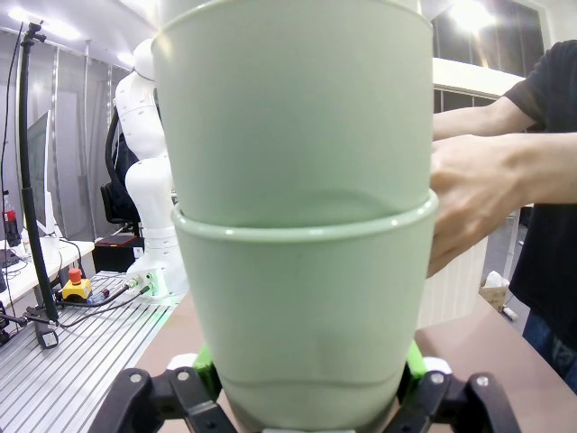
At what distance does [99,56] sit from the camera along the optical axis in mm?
3425

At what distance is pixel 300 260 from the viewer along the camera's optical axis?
0.207ft

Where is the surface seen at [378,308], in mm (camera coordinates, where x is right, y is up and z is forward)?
(21, -19, 71)

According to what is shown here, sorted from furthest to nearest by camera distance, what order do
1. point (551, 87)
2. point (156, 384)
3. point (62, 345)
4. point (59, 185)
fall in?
point (59, 185)
point (62, 345)
point (551, 87)
point (156, 384)

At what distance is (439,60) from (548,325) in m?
6.194

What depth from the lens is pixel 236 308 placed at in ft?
0.236

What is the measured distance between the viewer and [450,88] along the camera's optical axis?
526.2cm

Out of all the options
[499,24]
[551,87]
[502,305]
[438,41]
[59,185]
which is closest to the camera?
[551,87]

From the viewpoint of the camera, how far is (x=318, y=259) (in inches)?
2.48

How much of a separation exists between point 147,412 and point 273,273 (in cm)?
6.6

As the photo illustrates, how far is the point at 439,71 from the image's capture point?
5.181m

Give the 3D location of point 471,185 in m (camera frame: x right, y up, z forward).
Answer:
(0.132, 0.029, 0.205)

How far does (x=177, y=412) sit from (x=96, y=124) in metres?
4.894

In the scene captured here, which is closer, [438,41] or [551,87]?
[551,87]

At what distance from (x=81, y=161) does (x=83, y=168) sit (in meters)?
0.108

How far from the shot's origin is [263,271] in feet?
0.214

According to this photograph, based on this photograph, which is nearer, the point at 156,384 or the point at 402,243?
the point at 402,243

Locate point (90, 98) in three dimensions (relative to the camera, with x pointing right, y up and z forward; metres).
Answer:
(-2.760, 1.769, 3.641)

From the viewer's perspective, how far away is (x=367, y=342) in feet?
0.242

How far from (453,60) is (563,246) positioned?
624.7cm

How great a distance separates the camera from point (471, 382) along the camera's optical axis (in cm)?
8.2

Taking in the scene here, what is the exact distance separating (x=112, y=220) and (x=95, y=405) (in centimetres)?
262.9

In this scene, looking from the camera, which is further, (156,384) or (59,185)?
(59,185)
